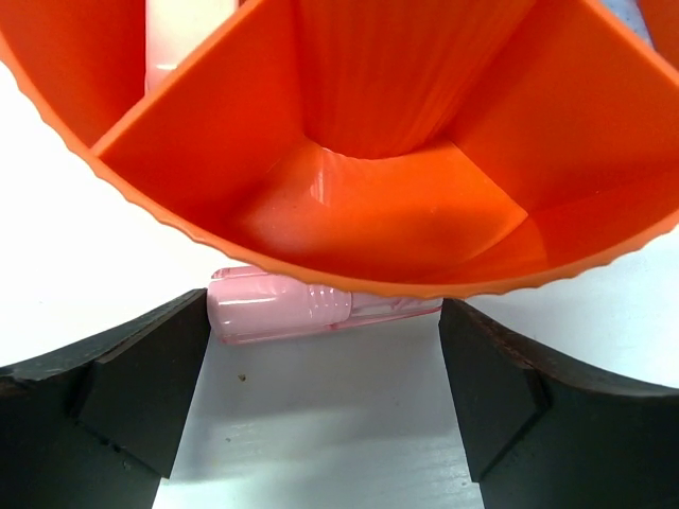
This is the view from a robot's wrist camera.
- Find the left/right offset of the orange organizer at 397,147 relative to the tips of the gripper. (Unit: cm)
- 2.3 centimeters to the right
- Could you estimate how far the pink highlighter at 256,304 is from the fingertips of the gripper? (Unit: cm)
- approx. 2.6 centimeters
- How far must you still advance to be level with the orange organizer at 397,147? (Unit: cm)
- approx. 2.2 centimeters
